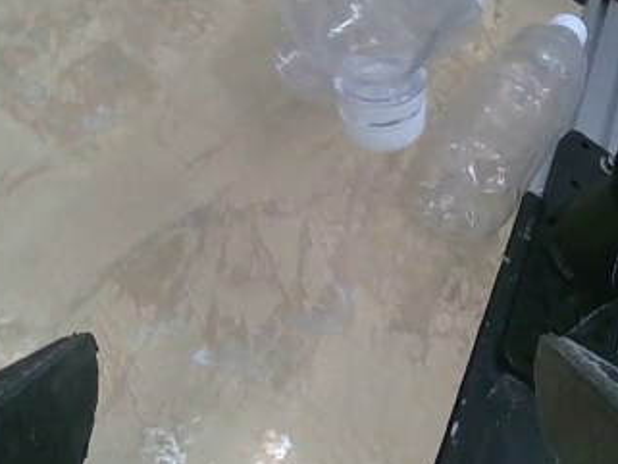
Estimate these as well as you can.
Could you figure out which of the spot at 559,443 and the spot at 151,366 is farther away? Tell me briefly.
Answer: The spot at 151,366, I'd say.
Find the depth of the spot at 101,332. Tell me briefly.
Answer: Approximately 32.5 cm.
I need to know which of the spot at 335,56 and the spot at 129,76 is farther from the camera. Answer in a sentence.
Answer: That would be the spot at 129,76.
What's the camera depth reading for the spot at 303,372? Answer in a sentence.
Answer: Its depth is about 35.4 cm.
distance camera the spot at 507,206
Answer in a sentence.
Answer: It's roughly 40.1 cm from the lens.
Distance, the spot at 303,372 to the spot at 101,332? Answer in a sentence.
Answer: My estimate is 9.3 cm.
